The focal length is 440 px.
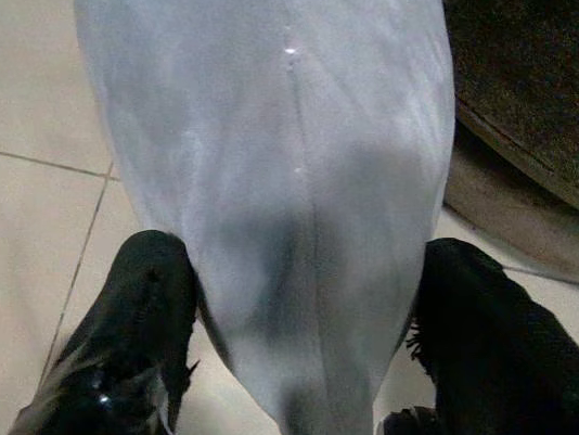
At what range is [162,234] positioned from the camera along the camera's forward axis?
8.5cm

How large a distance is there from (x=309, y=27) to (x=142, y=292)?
0.165ft

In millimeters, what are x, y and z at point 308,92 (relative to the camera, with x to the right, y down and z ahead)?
(3, -19, 69)

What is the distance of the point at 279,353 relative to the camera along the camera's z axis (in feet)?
0.247

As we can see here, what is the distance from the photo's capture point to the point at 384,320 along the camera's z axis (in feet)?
0.254

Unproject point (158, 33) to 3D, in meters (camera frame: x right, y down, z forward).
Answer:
(-0.025, -0.035, 0.083)

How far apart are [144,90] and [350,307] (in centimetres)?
5.9

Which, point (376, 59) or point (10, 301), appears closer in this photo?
point (376, 59)

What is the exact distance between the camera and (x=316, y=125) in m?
0.068

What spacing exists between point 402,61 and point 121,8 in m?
0.059

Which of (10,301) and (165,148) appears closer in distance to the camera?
(165,148)

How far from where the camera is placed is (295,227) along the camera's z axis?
0.068m

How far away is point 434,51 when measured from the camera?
0.306 feet

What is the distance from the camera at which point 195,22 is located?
0.078m

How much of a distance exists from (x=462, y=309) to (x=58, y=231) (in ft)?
1.715

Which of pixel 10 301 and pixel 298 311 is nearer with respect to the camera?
pixel 298 311

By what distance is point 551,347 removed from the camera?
6.5 cm

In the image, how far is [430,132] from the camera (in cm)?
8.7

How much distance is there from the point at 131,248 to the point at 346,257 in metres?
0.040

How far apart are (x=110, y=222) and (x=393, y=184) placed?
1.572 feet

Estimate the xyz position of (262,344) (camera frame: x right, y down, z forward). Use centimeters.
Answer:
(-0.5, 2.2, 7.7)
